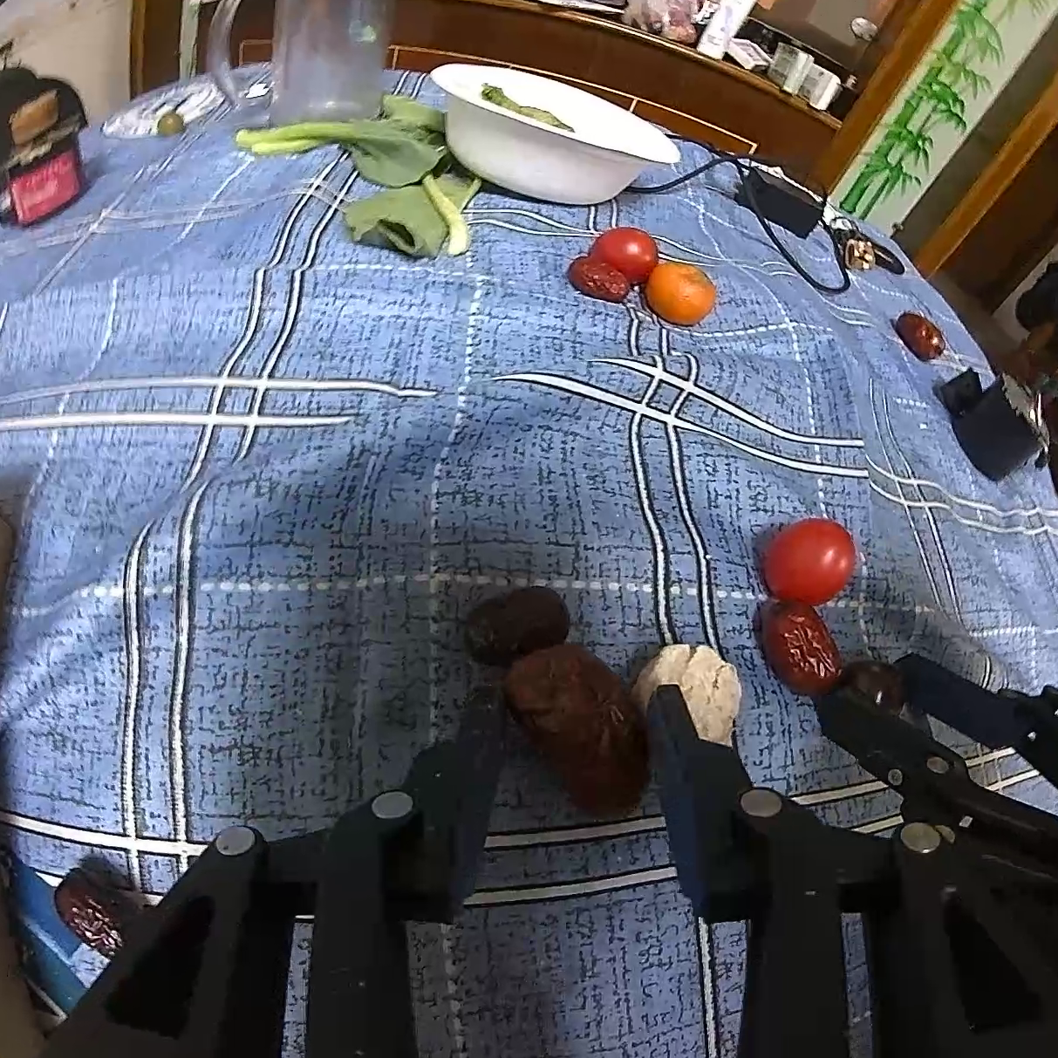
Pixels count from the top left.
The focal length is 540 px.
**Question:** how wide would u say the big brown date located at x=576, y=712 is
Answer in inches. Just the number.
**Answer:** 0.9

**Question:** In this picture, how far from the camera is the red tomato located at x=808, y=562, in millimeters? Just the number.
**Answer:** 159

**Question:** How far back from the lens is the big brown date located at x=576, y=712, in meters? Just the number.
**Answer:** 0.112

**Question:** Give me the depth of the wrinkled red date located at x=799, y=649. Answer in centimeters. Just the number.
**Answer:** 15.2

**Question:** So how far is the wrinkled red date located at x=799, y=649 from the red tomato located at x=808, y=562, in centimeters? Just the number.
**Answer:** 2.8

